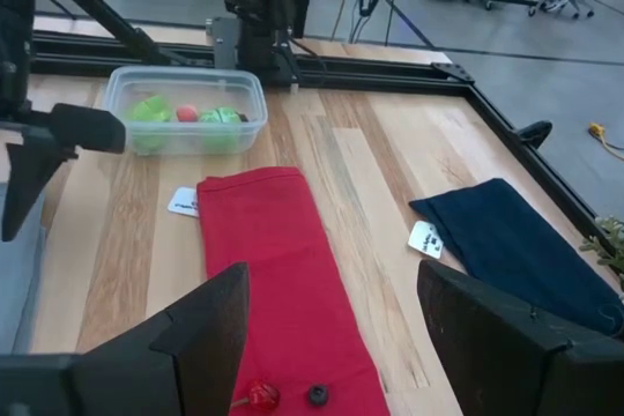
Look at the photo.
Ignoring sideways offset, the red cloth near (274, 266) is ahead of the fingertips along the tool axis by 20.4cm.
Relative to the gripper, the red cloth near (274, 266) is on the left.
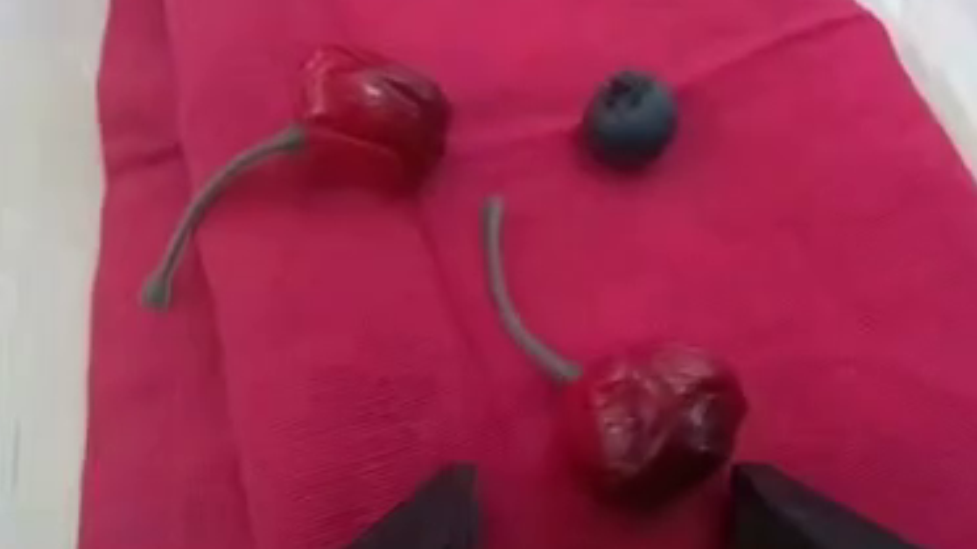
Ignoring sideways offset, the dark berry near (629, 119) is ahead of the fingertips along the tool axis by 4.3cm.
